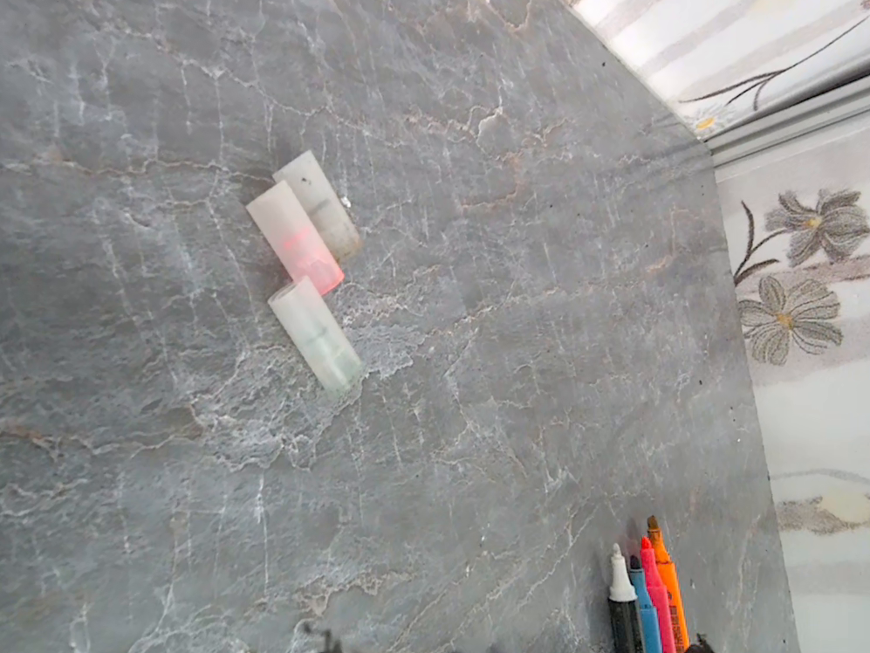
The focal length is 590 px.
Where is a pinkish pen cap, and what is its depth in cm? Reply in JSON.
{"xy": [277, 211], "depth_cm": 18.5}
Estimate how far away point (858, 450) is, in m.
0.64
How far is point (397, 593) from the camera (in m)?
0.21
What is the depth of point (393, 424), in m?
0.22
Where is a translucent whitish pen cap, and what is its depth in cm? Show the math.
Position in the image: (300, 310)
Opposite edges: (285, 286), (350, 385)
Size in pixels = √((350 - 285)² + (385 - 286)²) = 118 px
True size ≈ 3.6 cm
Depth = focal length · true size / size in pixels = 590 · 3.6 / 118 = 18.0 cm
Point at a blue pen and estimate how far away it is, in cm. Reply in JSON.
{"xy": [638, 575], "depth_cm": 32.7}
